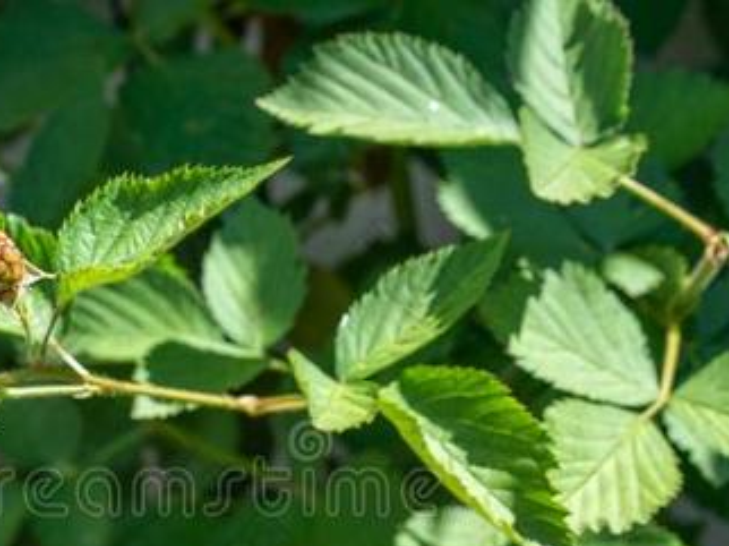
depth of the serrated green leaf at (392, 94) (cm) = 64
the surface at (73, 143) depth (cm) = 71
the surface at (603, 386) depth (cm) = 63
depth to the surface at (456, 440) (cm) = 58
distance the serrated green leaf at (392, 94) to the surface at (456, 440) (cm) = 10
viewer distance to the surface at (84, 121) (cm) = 72
